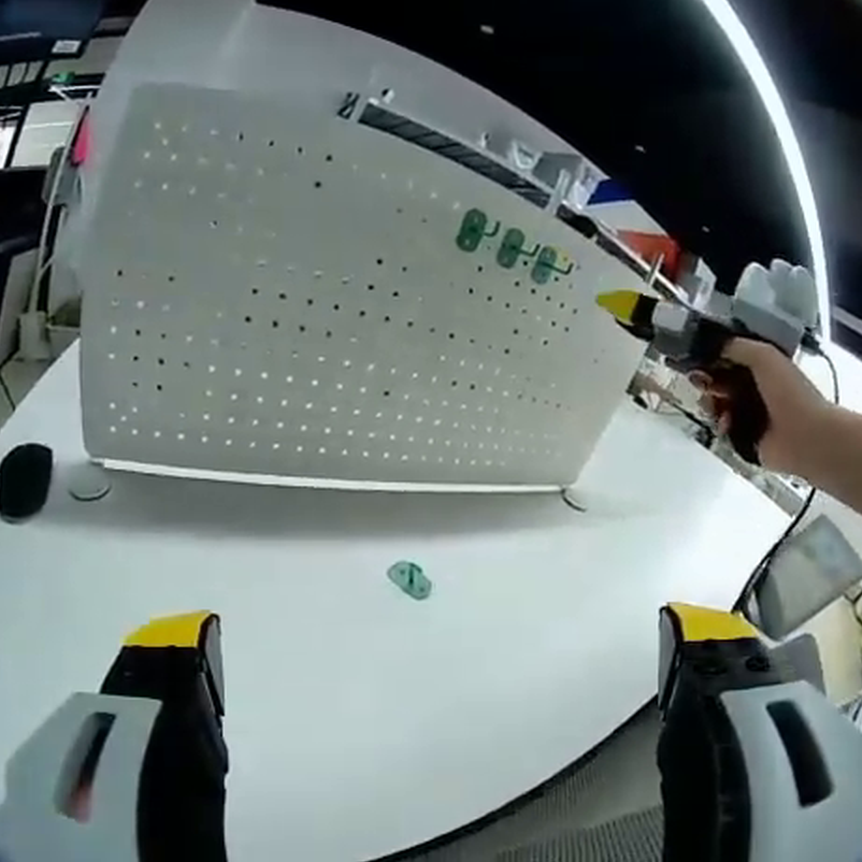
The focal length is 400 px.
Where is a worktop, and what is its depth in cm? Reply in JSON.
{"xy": [301, 675], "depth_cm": 23.8}
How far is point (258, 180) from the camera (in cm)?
25.3
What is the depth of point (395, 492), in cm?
49.4
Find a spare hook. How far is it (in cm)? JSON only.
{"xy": [408, 578], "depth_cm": 35.8}
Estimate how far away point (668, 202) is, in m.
3.049
